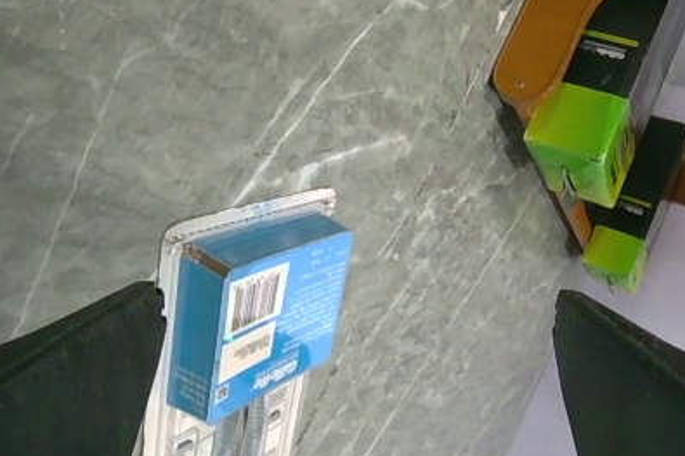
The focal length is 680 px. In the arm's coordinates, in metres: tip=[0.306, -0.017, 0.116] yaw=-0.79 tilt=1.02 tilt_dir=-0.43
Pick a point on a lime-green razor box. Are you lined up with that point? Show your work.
Lime-green razor box: pixel (581, 134)
Going straight down, the gripper lands at: (61, 168)
Gap right in the image ≈ 0.299 m
Gap up in the image ≈ -0.089 m, ignoring height (the point only appears above the landing spot because of the viewpoint)
Image right, in the arm's axes = (cos(yaw), sin(yaw)) = (cos(-0.79), sin(-0.79)) = (0.704, -0.710)
Image up, in the arm's axes = (-sin(yaw), cos(yaw)) = (0.710, 0.704)
Move = gap right · image right + gap up · image up = 0.299 · (0.704, -0.710) + (-0.089) · (0.710, 0.704) = (0.147, -0.275) m
Target = tip + move = (0.306, -0.017) + (0.147, -0.275) = (0.453, -0.292) m
Distance to move = √(0.147² + (-0.275)²) = 0.312 m
Lined up (within 0.02 m)? 0.312 ≥ 0.02, so no
